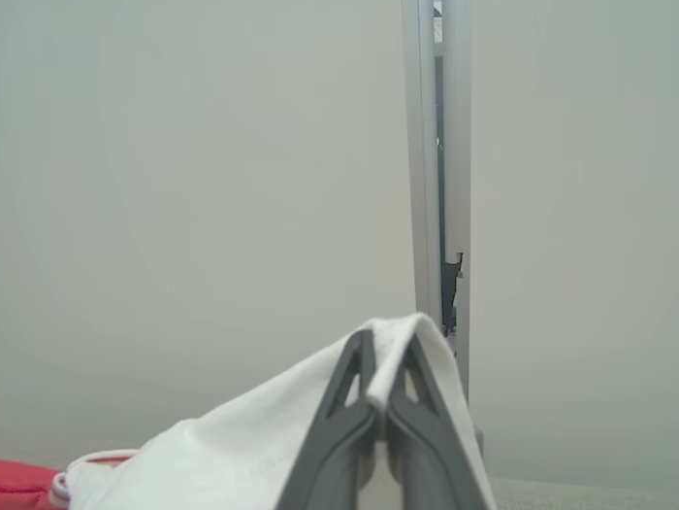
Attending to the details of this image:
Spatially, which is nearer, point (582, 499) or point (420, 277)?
point (582, 499)

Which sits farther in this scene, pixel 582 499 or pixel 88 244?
pixel 88 244

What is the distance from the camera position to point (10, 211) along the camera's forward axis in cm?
79.7

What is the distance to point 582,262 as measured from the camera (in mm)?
586

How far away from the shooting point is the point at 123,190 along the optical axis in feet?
2.434

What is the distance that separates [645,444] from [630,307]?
0.655ft

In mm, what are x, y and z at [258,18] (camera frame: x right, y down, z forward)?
(-104, -300, 644)

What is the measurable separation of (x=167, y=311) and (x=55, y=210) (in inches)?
9.19

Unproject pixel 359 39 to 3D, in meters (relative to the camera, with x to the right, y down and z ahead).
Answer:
(0.025, -0.268, 0.617)

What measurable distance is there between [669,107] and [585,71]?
104 mm

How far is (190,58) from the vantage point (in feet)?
2.224

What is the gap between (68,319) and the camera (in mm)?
811

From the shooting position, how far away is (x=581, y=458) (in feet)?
2.057

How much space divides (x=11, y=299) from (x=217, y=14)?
1.916 ft

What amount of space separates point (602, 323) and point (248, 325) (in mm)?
502

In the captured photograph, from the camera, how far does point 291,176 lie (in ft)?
2.207

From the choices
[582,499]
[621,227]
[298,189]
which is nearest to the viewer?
[582,499]

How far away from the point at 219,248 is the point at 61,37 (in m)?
0.364

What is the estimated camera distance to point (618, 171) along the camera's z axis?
557 mm

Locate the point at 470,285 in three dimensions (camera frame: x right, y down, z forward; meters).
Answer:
(0.177, 0.041, 0.634)

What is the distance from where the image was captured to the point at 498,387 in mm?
647

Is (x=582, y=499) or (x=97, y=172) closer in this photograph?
(x=582, y=499)

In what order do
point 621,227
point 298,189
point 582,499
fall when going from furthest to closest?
point 298,189 → point 621,227 → point 582,499
